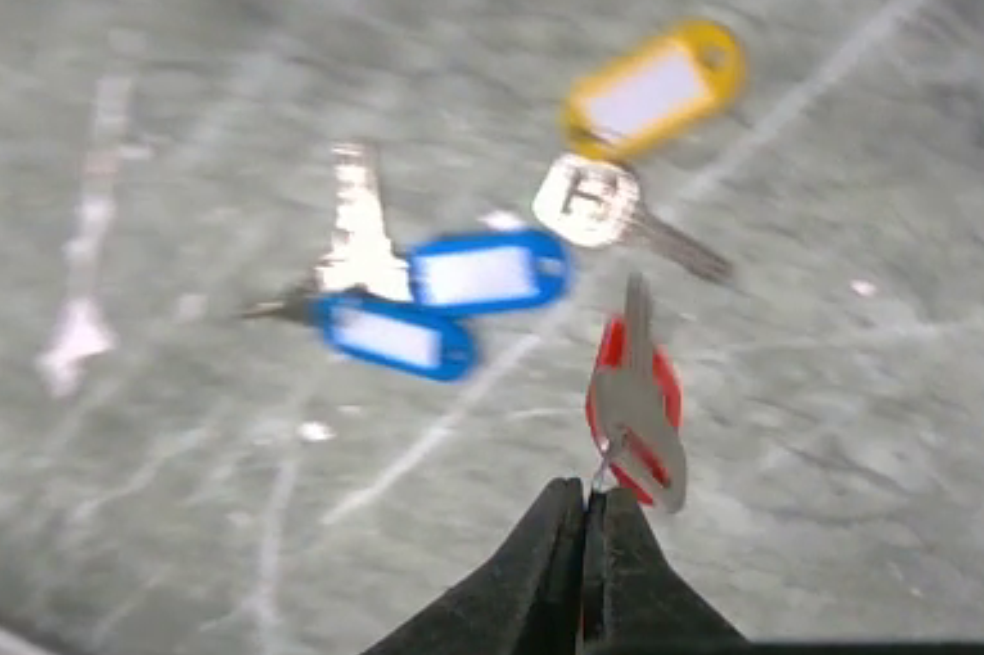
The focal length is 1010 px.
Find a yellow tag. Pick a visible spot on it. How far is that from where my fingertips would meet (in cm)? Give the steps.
Where the fingertips would meet: pixel (609, 492), depth ≈ 14.9 cm
Yellow tag: pixel (676, 78), depth ≈ 25.2 cm
Ahead = object depth − fingertip depth = 25.2 − 14.9 = 10.3 cm
Right of the fingertips ≈ 1.5 cm
Down from the fingertips ≈ -9.1 cm
Total distance = √(ahead² + right² + down²) = √(10.3² + 1.5² + (-9.1)²) = 13.8 cm
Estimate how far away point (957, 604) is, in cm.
29.9
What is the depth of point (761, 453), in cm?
29.1
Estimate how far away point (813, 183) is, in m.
0.26
